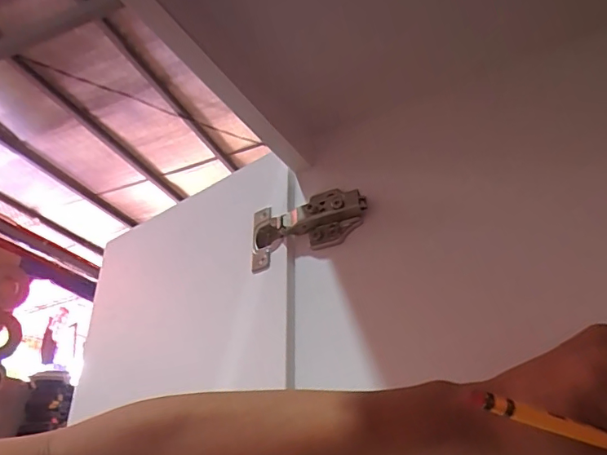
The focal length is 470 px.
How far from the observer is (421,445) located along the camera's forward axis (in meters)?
0.244

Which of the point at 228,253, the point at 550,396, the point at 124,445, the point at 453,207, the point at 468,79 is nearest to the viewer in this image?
the point at 550,396

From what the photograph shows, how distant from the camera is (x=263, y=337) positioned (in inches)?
30.38

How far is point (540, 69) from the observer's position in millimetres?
418

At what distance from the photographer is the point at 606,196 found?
497 mm

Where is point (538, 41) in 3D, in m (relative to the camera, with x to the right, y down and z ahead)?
(0.200, -0.159, 0.401)

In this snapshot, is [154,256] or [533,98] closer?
[533,98]

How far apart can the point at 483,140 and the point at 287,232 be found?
21.2cm

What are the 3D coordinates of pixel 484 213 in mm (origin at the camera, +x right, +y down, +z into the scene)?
(198, -16, 515)

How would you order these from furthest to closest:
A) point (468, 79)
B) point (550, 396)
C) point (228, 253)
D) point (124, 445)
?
point (228, 253) > point (468, 79) > point (124, 445) > point (550, 396)

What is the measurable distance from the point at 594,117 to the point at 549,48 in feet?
0.302

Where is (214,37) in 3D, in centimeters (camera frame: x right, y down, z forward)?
(-8.5, -18.1, 44.7)

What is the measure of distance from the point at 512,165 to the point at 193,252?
420 millimetres

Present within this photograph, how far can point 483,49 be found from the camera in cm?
39.2

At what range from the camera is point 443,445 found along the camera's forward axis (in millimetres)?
241

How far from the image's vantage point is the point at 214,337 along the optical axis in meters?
0.752

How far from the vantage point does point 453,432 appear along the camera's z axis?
236 mm

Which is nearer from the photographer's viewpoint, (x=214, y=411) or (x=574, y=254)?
(x=214, y=411)

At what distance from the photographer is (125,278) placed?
697 millimetres

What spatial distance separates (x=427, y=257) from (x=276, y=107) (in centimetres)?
36.9

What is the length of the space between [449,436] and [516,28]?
32.8 cm

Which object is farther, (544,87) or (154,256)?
(154,256)

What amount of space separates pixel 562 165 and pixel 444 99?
165mm
